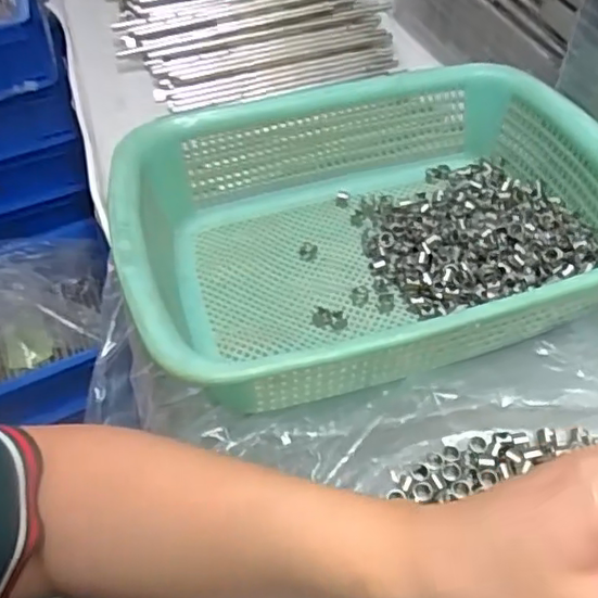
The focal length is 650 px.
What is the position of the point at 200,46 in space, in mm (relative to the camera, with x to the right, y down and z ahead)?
(-89, -241, 627)

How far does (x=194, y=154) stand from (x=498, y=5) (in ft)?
0.991

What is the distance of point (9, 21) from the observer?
1.014m

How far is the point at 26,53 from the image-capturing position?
1.049 m

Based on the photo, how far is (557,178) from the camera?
1.413 ft

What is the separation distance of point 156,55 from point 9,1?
55.3 centimetres

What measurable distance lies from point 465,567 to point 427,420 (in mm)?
148

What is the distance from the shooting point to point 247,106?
44.2cm

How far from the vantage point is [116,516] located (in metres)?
0.290

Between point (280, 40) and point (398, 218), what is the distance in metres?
0.273

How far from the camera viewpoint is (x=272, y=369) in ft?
0.967

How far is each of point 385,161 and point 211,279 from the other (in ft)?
0.528

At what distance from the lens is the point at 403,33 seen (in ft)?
2.117

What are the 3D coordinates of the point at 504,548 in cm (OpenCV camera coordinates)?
(6.5, 7.8, 19.8)

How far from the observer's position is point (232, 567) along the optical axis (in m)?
0.259

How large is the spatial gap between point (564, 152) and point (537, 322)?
135 millimetres

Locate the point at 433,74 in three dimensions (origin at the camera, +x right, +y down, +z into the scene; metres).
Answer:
(0.100, -0.164, 0.461)

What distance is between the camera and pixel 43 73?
106.7 centimetres
